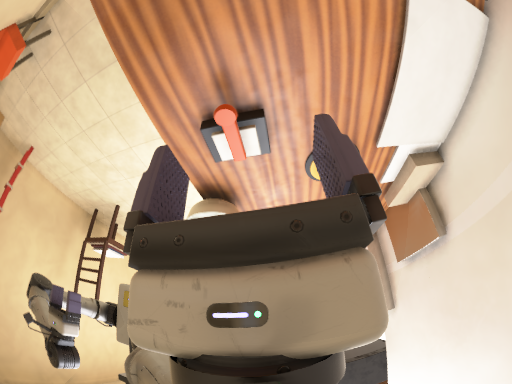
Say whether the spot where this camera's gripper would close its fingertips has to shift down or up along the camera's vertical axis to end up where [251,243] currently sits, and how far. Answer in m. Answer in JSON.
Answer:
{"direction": "down", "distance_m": 0.046}

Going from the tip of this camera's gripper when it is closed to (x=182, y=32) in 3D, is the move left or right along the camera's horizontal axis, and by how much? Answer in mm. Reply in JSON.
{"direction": "left", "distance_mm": 72}

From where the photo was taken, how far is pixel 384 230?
619 mm

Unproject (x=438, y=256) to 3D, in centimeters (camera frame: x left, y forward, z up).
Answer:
(-46.0, 31.8, -16.3)

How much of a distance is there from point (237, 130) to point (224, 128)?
1.6 cm

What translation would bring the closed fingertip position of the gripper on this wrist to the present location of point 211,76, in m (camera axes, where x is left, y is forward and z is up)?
(0.046, 0.077, 0.112)

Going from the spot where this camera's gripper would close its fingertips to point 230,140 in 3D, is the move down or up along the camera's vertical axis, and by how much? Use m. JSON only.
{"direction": "up", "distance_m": 0.037}

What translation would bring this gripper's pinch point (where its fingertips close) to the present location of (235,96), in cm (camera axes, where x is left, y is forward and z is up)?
(1.8, 10.5, 9.5)

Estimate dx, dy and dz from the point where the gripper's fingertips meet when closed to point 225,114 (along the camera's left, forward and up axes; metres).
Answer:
(0.025, 0.075, 0.057)

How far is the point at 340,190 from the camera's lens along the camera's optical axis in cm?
8.7

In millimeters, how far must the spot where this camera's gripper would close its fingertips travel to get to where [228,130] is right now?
114

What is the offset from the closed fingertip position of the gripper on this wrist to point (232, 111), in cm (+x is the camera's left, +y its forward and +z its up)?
(1.7, 7.3, 5.9)

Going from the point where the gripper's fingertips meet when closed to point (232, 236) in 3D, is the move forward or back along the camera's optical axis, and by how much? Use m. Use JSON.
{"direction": "back", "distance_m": 0.063}

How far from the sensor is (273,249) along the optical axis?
0.060 meters

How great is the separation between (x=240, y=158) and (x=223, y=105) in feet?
0.289

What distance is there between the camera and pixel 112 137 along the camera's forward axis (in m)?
1.234

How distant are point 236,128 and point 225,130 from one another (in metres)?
0.014

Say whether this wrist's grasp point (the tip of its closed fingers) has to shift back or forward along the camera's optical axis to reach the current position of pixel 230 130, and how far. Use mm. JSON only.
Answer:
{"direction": "forward", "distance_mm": 101}

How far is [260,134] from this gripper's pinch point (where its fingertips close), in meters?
0.144

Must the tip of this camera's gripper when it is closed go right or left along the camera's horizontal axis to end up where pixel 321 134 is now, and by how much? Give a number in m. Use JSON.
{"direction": "right", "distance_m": 0.045}
